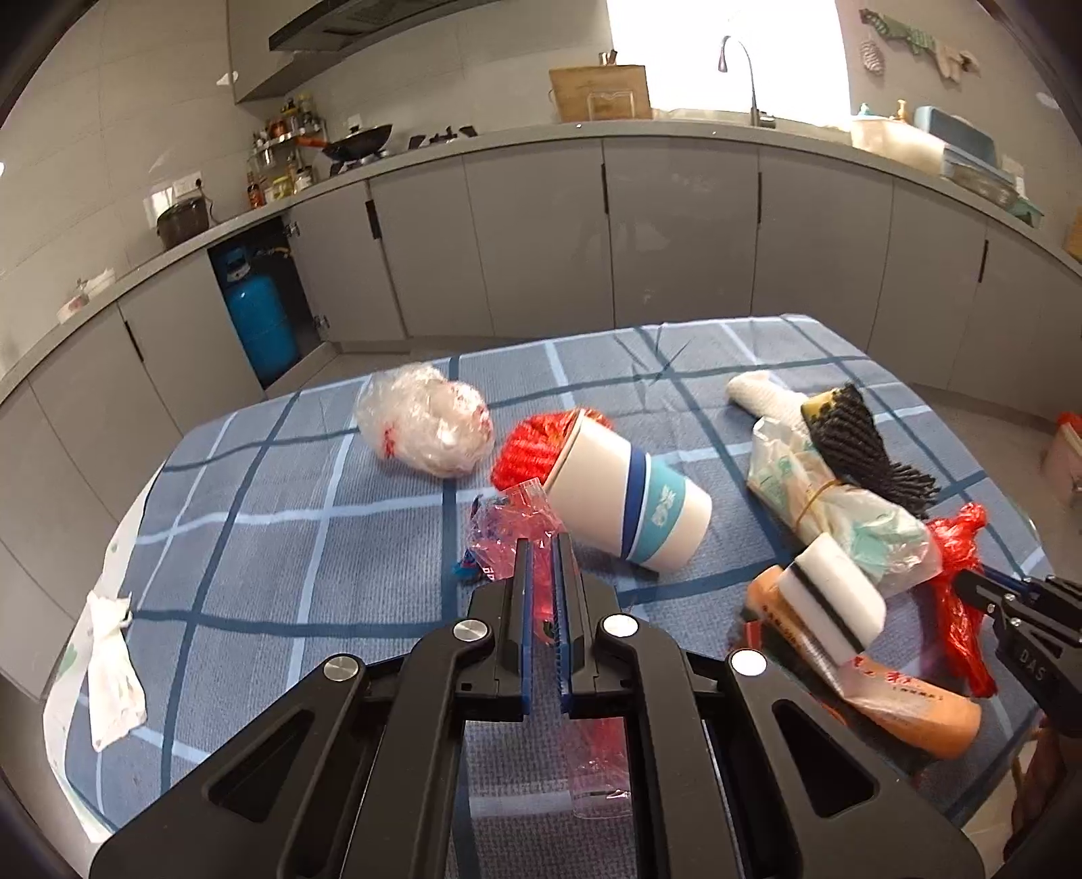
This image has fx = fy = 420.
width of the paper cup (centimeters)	5
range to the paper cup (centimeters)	20
